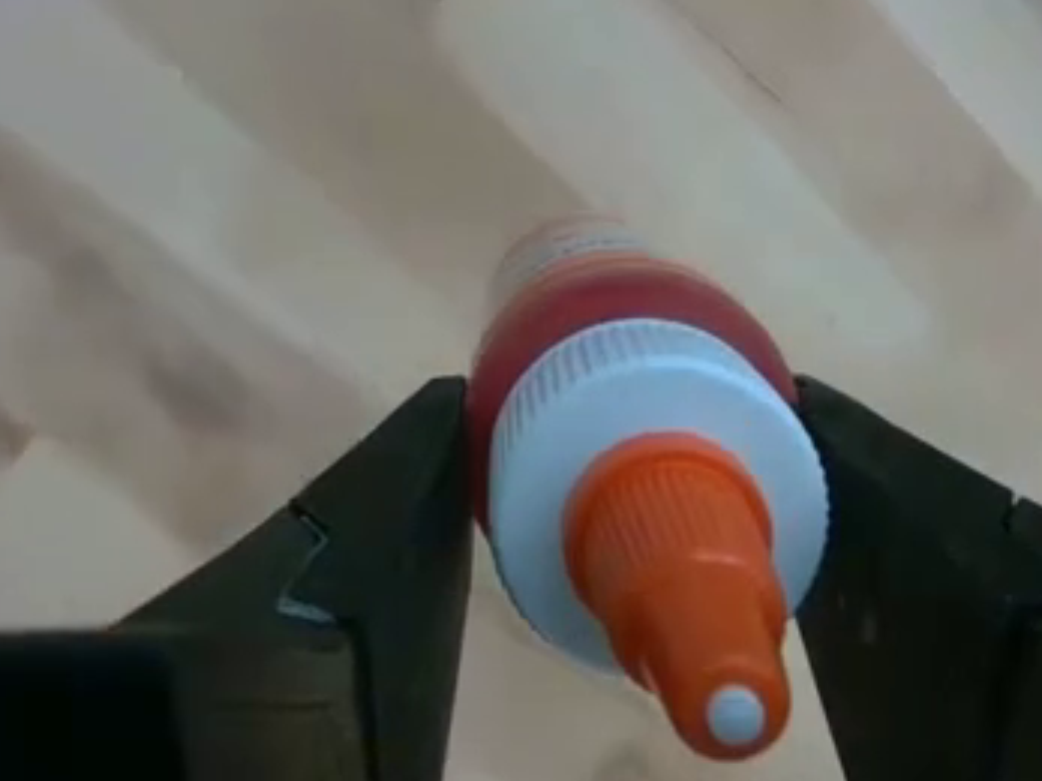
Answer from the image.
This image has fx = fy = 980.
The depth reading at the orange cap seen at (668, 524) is 72 millimeters.
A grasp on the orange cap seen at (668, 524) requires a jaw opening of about 13 millimeters.
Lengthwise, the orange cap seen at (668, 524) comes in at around 25 millimeters.
